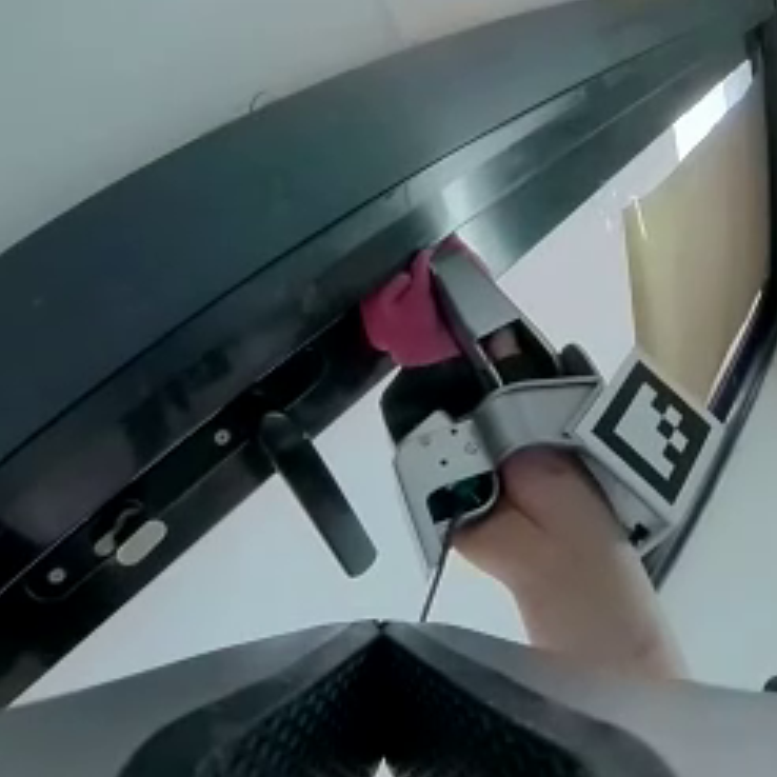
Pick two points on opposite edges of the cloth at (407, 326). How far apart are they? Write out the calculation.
Actual span ≈ 4.8 cm
Endpoints: (394, 280), (419, 364)
Apparent span = sqrt((419 - 394)^2 + (364 - 280)^2) = 88 px
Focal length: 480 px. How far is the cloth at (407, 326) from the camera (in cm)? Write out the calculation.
Depth = focal length * actual span / apparent span = 480 * 4.8 / 88 = 26.2 cm
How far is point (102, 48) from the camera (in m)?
0.182
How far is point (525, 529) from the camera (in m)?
0.215
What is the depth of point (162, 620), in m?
0.257
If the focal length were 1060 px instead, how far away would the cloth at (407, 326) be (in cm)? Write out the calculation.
Depth = focal length * actual span / apparent span = 1060 * 4.8 / 88 = 57.8 cm
